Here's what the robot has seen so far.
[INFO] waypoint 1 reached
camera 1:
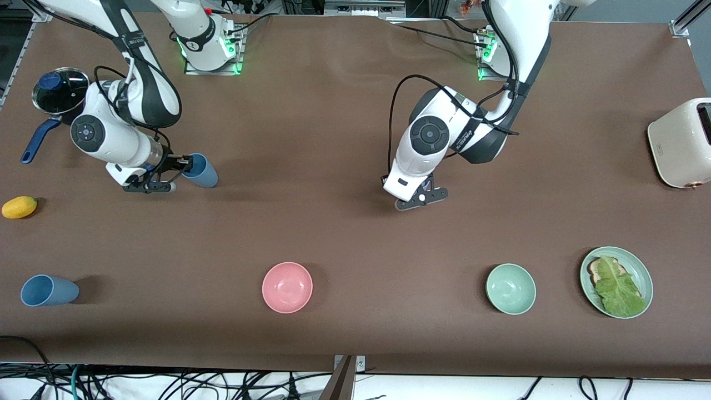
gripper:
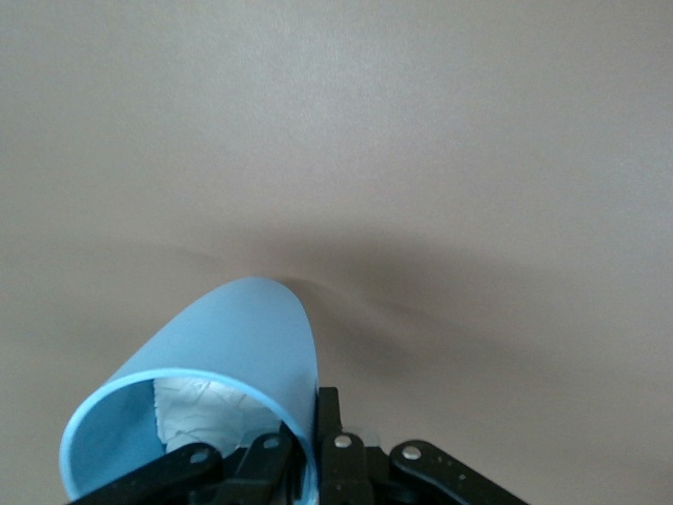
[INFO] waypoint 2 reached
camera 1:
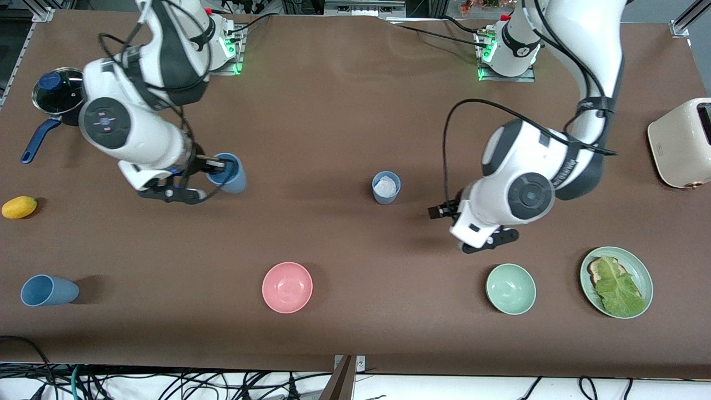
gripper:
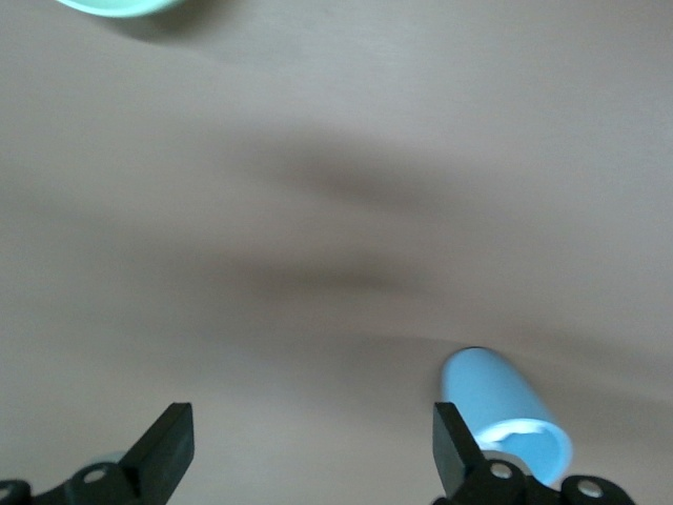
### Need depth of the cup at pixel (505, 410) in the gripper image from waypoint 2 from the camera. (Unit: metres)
0.284

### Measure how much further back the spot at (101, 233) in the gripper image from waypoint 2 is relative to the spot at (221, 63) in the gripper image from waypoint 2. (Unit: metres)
0.049

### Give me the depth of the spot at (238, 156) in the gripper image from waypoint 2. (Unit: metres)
0.316

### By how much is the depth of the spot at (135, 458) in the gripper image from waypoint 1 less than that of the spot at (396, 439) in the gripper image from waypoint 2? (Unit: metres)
0.277

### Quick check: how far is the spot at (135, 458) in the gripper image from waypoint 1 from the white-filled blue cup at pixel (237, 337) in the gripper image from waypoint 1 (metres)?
0.062

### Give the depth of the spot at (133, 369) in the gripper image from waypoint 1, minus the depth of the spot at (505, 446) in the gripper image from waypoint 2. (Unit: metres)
-0.207

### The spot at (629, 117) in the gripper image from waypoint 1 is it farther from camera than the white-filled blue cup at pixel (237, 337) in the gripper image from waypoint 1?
Yes

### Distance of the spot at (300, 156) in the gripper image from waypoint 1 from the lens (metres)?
0.252

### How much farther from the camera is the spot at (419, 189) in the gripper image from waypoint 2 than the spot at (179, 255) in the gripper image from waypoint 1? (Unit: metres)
0.058

